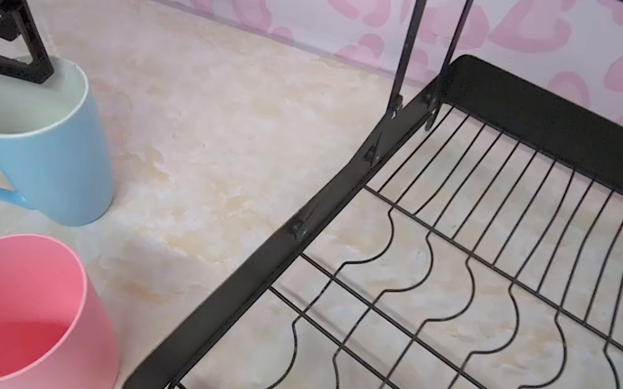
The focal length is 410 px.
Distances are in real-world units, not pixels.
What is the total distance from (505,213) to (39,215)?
40.7 cm

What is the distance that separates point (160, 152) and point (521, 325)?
0.340 meters

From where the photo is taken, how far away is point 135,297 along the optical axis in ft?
1.002

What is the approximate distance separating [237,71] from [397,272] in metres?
0.298

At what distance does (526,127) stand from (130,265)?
0.379m

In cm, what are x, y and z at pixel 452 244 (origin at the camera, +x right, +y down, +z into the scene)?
(11.3, 4.0, 34.6)

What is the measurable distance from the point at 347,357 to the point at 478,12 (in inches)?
14.81

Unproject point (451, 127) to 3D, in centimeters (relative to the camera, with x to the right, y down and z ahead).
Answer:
(13.8, -5.8, 44.9)

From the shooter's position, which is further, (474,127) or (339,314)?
(474,127)

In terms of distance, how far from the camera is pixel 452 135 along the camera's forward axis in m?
0.437

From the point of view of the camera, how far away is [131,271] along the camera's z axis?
1.049 ft

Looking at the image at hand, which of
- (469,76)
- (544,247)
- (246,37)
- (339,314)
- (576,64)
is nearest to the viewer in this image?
(339,314)

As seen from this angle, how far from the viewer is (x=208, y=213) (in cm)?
36.5

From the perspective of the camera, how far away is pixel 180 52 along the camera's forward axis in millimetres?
510

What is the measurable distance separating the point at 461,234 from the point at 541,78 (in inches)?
9.35

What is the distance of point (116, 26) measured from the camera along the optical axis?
1.741 ft

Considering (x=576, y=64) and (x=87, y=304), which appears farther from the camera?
(x=576, y=64)

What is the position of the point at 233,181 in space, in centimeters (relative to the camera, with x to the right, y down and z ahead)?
(-7.5, -0.9, 39.2)

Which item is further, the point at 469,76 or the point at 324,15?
the point at 324,15

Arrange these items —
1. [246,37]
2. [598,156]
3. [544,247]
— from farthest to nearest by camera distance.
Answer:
[246,37], [598,156], [544,247]

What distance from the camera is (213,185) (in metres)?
0.386

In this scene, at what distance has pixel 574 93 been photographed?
49.7 cm

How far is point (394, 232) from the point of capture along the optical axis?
35.1 centimetres
